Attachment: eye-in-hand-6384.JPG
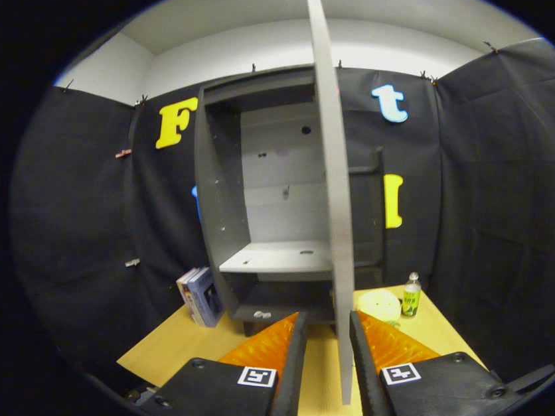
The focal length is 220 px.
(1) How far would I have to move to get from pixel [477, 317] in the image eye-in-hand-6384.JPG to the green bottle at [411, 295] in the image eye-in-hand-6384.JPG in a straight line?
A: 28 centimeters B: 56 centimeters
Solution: B
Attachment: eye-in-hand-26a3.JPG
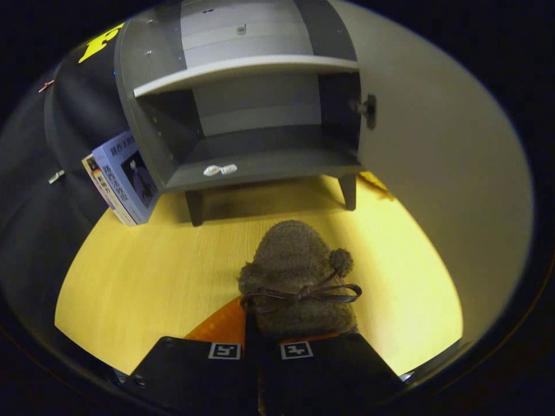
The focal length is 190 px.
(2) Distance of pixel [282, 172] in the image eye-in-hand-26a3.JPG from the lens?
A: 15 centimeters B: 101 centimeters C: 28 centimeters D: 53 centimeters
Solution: C
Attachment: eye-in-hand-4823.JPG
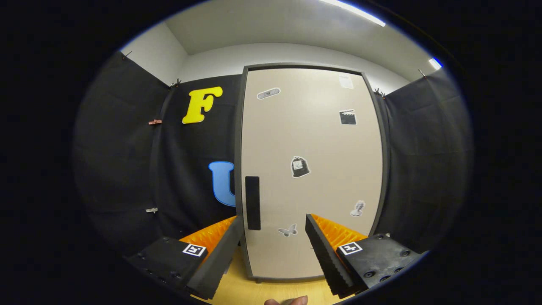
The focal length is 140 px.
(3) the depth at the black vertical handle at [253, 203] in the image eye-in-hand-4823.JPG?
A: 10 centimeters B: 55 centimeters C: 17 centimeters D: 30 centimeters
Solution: D
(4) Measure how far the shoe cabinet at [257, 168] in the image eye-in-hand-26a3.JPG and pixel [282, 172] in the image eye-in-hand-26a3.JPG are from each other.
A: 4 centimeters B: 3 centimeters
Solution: A
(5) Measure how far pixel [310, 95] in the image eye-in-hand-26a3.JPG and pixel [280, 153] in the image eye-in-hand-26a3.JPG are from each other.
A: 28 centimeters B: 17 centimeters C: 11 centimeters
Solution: A
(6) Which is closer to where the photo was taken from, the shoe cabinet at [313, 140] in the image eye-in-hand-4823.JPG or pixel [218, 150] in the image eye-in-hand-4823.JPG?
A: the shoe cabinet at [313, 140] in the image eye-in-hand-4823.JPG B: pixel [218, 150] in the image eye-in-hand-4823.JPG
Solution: A
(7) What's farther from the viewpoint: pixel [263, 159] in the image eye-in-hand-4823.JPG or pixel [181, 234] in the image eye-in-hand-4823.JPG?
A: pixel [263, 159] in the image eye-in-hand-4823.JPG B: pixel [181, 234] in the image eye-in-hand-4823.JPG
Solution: B
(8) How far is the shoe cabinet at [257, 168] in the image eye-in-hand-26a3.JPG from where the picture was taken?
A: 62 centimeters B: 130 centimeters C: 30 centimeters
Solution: C
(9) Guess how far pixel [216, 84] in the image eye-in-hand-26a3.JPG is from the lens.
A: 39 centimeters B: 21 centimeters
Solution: A
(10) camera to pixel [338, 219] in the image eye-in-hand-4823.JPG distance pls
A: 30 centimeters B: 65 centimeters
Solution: A
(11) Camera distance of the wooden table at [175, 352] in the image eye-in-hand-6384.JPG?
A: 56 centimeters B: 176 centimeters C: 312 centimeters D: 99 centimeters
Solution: A
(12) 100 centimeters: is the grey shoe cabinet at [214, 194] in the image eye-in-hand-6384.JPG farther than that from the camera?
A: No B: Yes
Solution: A
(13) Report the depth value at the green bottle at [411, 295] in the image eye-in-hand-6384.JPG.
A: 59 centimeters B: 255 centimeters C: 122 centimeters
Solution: A
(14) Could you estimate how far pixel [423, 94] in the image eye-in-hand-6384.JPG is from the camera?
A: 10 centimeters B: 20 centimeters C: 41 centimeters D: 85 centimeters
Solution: D
